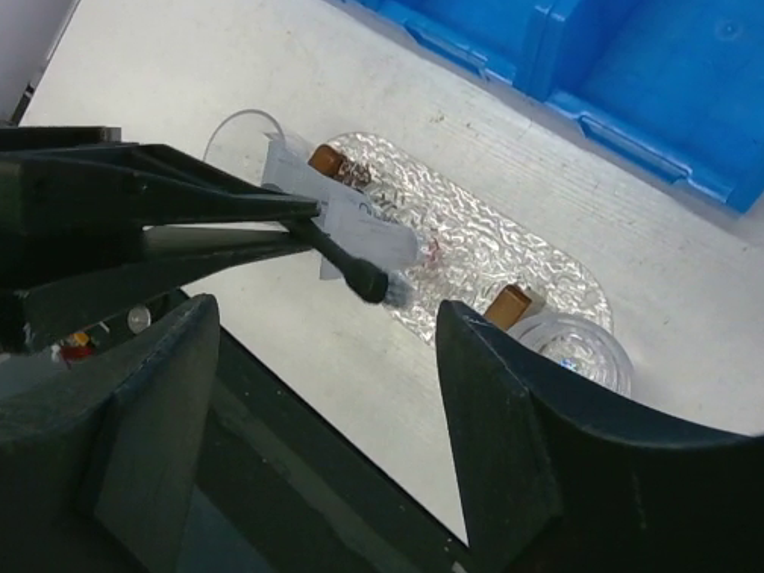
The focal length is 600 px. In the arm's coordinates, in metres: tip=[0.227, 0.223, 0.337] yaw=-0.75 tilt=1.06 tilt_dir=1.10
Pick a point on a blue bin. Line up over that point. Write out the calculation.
Blue bin: pixel (648, 2)
Where the gripper would land: (528, 312)
Gap right in the image ≈ 0.095 m
Gap up in the image ≈ 0.222 m
Image right, in the arm's axes = (cos(yaw), sin(yaw)) = (cos(-0.75), sin(-0.75)) = (0.732, -0.682)
Image up, in the arm's axes = (-sin(yaw), cos(yaw)) = (0.682, 0.732)
Move = gap right × image right + gap up × image up = 0.095 × (0.732, -0.682) + 0.222 × (0.682, 0.732) = (0.221, 0.098) m
Goal = tip + move = (0.227, 0.223) + (0.221, 0.098) = (0.448, 0.321) m
Distance to move = √(0.221² + 0.098²) = 0.242 m
Lined up to begin with (within 0.02 m)? 0.242 ≥ 0.02, so no
